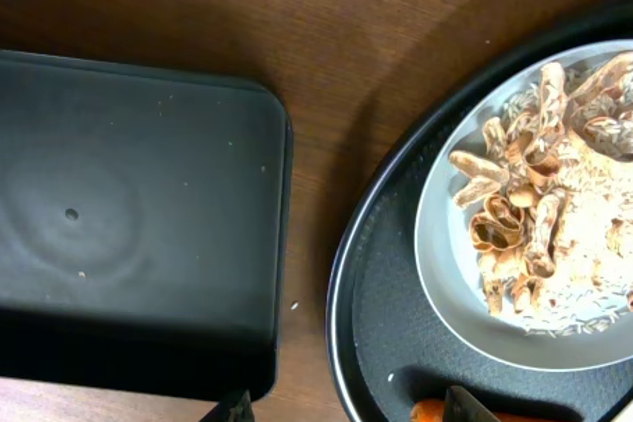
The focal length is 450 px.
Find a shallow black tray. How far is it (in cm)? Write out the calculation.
Location: (86, 209)
Endpoints: (71, 383), (107, 65)
Size in the image = sqrt((107 - 71)^2 + (383 - 65)^2) = 320 px
Actual size ≈ 18.7 cm
Depth = focal length * actual size / size in the image = 450 * 18.7 / 320 = 26.3 cm
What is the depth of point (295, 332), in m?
0.30
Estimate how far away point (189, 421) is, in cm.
33.6
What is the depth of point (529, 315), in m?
0.28
